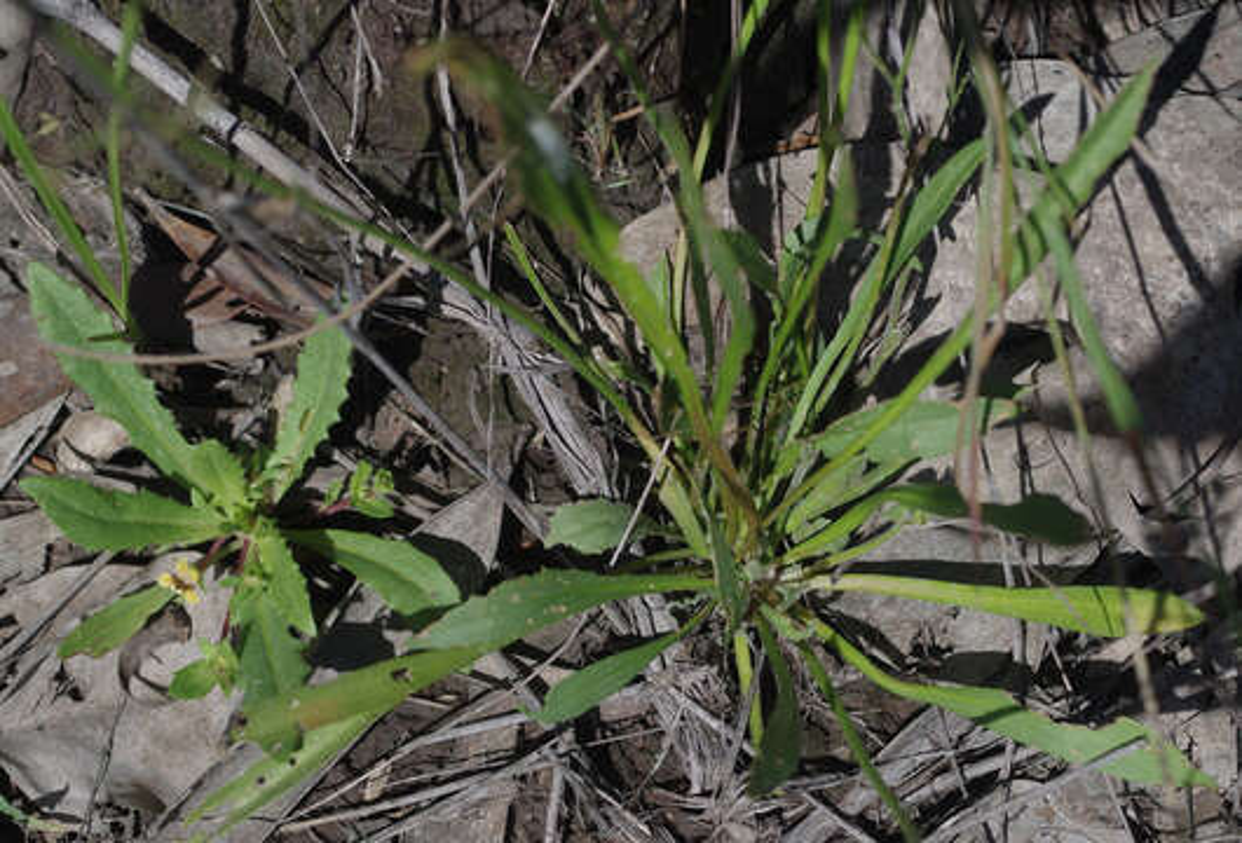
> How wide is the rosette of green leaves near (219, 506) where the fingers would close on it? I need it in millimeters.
97
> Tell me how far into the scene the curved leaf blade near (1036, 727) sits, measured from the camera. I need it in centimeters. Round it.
28
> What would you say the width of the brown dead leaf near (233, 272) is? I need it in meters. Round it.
0.02
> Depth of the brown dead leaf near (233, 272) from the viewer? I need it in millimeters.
325
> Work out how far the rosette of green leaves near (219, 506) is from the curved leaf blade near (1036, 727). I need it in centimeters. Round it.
19
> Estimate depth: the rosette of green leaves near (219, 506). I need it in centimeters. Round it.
31
